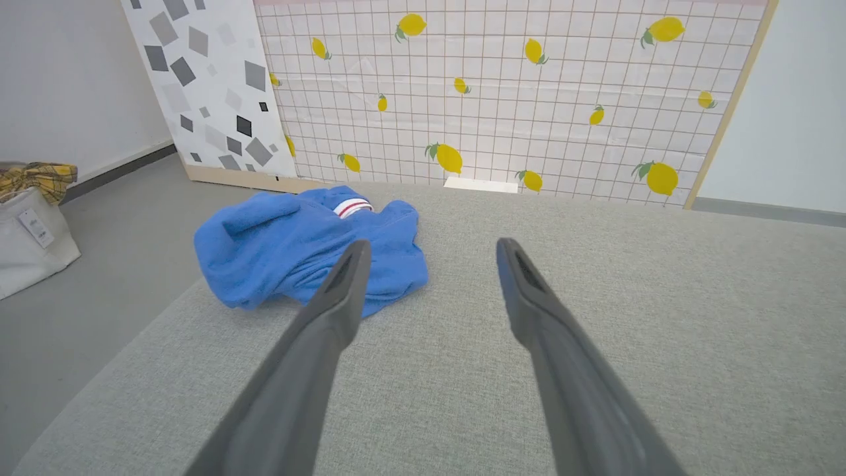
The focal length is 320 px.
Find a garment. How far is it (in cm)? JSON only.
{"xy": [271, 242], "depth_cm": 29.0}
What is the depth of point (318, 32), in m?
0.905
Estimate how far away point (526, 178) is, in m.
0.977
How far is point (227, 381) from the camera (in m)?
0.246
